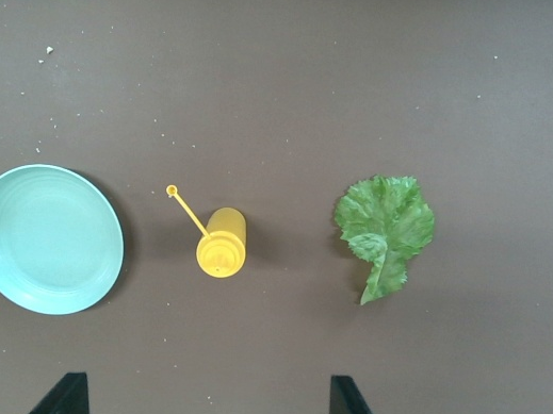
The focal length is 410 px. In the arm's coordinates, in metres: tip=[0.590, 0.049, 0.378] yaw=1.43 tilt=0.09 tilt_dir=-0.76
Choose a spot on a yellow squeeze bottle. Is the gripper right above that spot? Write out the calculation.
Yellow squeeze bottle: pixel (222, 253)
Spot straight below the gripper: (239, 250)
Gap right in the picture: about -0.016 m
Gap up in the picture: about -0.001 m
Picture right, in the arm's axes = (cos(yaw), sin(yaw)) = (cos(1.43), sin(1.43)) = (0.140, 0.990)
Picture up, in the arm's axes = (-sin(yaw), cos(yaw)) = (-0.990, 0.140)
Move = gap right * picture right + gap up * picture up = -0.016 * (0.140, 0.990) + (-0.001) * (-0.990, 0.140) = (-0.001, -0.016) m
Goal = tip + move = (0.590, 0.049) + (-0.001, -0.016) = (0.589, 0.033) m
Length of the move = sqrt((-0.001)^2 + (-0.016)^2) = 0.016 m
Lined up (within 0.02 m)? 0.016 < 0.02, so yes
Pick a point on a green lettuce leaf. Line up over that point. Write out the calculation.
Green lettuce leaf: pixel (383, 216)
Spot straight below the gripper: (239, 250)
Gap right in the picture: about 0.175 m
Gap up in the picture: about 0.013 m
Picture right, in the arm's axes = (cos(yaw), sin(yaw)) = (cos(1.43), sin(1.43)) = (0.140, 0.990)
Picture up, in the arm's axes = (-sin(yaw), cos(yaw)) = (-0.990, 0.140)
Move = gap right * picture right + gap up * picture up = 0.175 * (0.140, 0.990) + 0.013 * (-0.990, 0.140) = (0.012, 0.175) m
Goal = tip + move = (0.590, 0.049) + (0.012, 0.175) = (0.602, 0.224) m
Length of the move = sqrt(0.012^2 + 0.175^2) = 0.175 m
Lined up before moving (within 0.02 m)? 0.175 >= 0.02, so no
